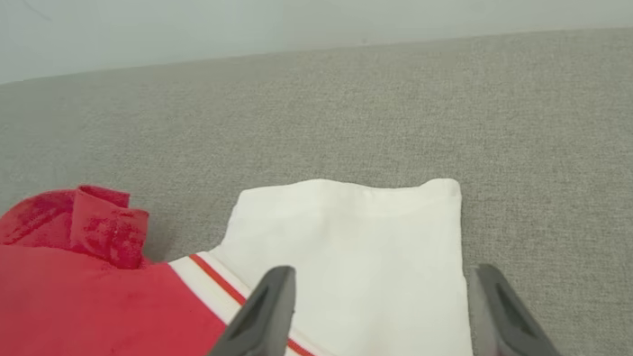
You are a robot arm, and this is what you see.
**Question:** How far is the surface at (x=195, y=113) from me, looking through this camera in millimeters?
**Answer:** 351 mm

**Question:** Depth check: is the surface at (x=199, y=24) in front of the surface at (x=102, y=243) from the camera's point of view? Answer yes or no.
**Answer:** No

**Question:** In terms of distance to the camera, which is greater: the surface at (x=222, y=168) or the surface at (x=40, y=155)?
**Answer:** The surface at (x=40, y=155)

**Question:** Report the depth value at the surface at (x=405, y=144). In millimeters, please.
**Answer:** 257 mm

